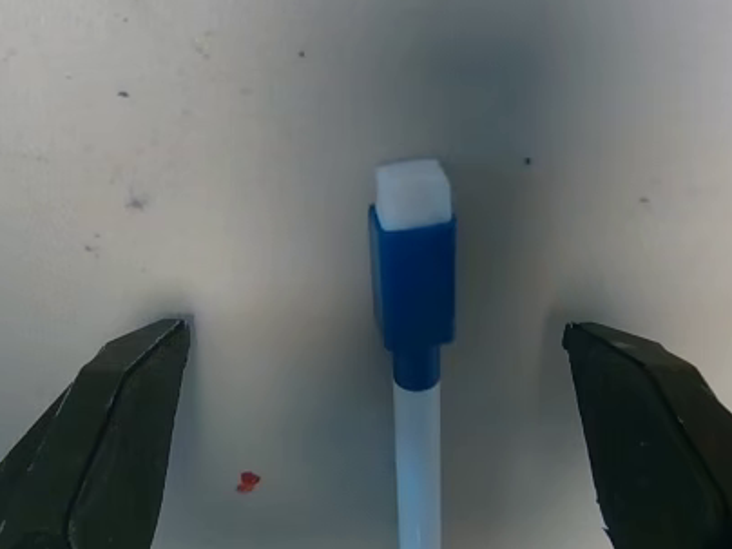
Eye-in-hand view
camera range to point (321,307): 0.13 metres
camera range to point (640,95): 0.12 metres
camera range to point (57,48): 0.10 metres
